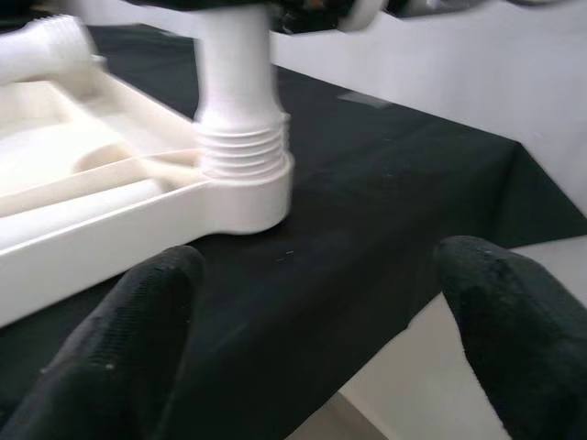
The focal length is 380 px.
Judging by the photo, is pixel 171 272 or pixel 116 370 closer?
pixel 116 370

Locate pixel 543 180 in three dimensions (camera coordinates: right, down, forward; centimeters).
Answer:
(24.3, -4.0, 37.5)

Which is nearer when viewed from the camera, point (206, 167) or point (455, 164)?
point (206, 167)

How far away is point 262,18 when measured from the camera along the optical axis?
18.3 cm

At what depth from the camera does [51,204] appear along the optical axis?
0.211m

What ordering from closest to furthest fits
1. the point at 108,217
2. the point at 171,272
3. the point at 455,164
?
the point at 171,272 < the point at 108,217 < the point at 455,164

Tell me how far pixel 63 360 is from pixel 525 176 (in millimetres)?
425

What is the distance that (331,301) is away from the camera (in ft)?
0.756

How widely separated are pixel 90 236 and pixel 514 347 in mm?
184

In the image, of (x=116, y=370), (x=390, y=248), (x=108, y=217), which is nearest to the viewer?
(x=116, y=370)

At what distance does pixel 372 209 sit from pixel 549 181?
0.702 ft

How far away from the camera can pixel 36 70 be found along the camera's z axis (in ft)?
1.176

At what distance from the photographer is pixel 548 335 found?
0.201 feet

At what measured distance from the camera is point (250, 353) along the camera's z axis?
195 mm

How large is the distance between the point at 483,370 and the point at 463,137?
36.3cm

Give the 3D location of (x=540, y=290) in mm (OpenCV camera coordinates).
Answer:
(44, 13, 69)

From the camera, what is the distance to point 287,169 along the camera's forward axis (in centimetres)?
23.5

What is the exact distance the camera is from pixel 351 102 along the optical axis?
475 millimetres

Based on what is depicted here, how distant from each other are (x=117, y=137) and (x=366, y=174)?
0.198 meters

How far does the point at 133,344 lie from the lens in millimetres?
64

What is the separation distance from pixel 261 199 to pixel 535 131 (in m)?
0.299

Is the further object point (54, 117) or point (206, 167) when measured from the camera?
point (54, 117)

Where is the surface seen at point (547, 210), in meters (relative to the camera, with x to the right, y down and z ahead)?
(0.250, -0.010, 0.380)
